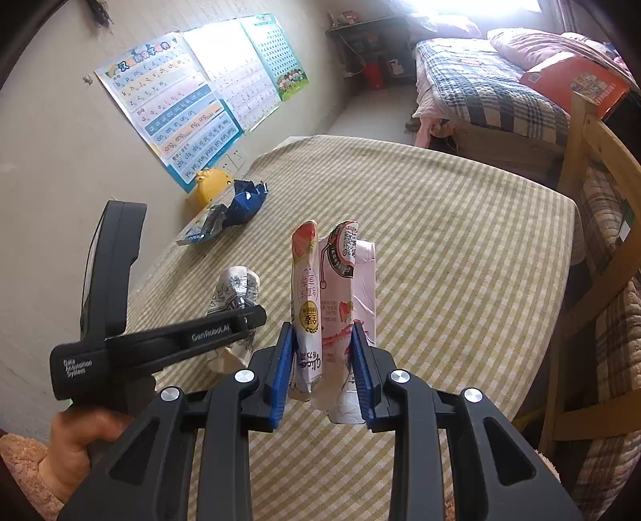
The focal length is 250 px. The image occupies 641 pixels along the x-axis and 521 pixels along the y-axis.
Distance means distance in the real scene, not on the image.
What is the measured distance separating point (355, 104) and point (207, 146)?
1.533m

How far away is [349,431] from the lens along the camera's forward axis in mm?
143

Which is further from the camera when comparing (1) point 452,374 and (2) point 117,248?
(1) point 452,374

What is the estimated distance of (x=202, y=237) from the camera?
32.1 centimetres

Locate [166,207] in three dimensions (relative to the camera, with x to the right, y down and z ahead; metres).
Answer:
(-0.490, -0.200, 0.653)

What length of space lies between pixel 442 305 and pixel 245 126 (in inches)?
41.86

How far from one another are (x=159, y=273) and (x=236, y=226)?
0.593 ft

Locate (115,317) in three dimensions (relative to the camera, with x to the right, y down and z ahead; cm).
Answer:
(-10.0, 2.3, 8.7)

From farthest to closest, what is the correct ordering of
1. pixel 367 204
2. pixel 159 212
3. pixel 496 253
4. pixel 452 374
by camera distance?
pixel 159 212 → pixel 367 204 → pixel 496 253 → pixel 452 374

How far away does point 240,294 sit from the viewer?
0.705ft

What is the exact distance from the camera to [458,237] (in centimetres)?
19.6

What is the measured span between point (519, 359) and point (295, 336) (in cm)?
15.3

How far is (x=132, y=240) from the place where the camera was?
10.7cm

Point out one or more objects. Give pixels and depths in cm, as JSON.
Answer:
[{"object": "checked cloth", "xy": [441, 249], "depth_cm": 19.9}, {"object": "bed", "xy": [493, 92], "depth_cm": 24.5}]

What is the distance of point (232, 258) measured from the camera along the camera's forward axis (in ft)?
0.992

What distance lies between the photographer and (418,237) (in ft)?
0.708

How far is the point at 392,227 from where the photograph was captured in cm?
23.4
